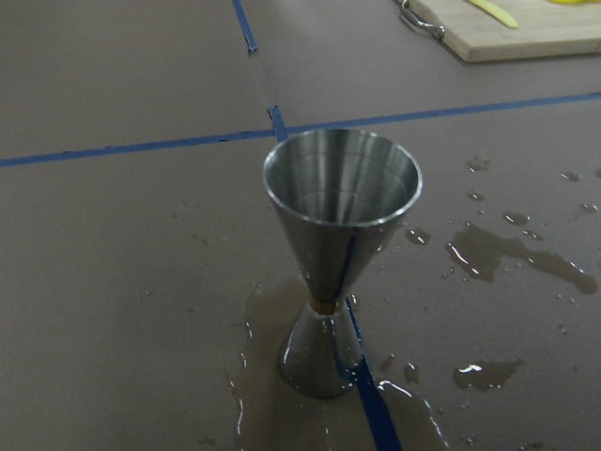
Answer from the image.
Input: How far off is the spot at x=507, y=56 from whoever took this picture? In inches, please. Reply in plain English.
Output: Estimated at 17.8 inches.
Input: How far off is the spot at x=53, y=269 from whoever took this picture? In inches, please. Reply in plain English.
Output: Estimated at 9.9 inches.
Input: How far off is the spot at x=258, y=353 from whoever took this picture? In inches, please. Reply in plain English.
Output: Estimated at 8.5 inches.
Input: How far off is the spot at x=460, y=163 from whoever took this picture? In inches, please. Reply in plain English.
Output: Estimated at 12.9 inches.
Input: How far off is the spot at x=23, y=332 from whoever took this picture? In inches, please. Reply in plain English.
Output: Estimated at 8.8 inches.
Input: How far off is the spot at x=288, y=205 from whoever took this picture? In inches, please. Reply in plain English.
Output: Estimated at 5.9 inches.
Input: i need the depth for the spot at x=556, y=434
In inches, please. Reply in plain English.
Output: That's 7.5 inches.
